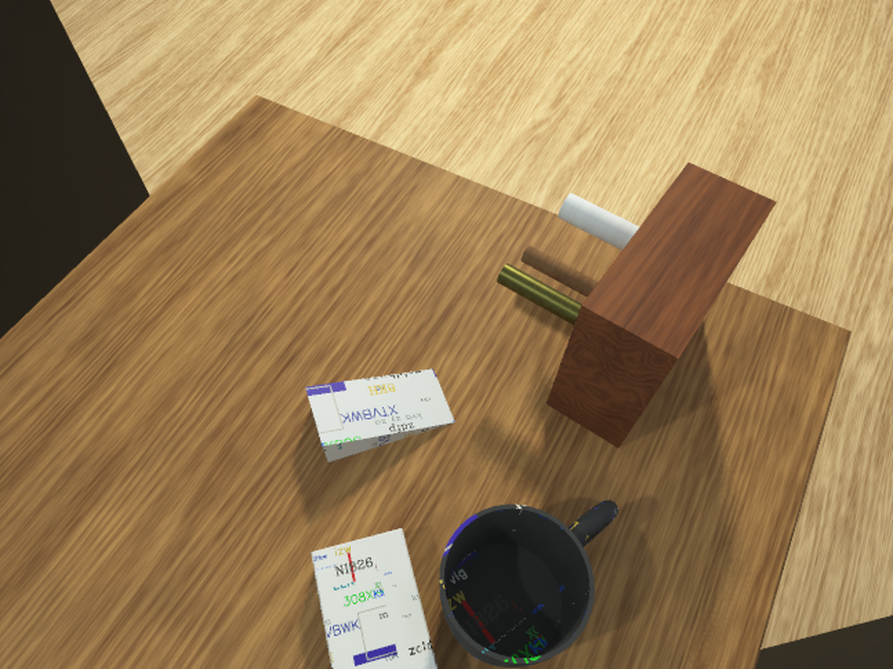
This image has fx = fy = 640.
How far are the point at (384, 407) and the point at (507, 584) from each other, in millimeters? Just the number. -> 125
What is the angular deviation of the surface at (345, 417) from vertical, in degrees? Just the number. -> 73
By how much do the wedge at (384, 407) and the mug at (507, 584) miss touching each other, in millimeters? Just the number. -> 77
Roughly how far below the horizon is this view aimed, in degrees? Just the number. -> 57
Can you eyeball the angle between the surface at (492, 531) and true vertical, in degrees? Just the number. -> 4
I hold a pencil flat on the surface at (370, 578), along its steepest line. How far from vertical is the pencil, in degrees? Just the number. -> 90
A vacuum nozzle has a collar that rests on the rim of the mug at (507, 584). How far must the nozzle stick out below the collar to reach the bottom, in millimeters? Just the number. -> 53
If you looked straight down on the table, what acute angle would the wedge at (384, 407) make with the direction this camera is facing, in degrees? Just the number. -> 68
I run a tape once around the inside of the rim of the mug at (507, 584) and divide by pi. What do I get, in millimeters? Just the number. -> 67
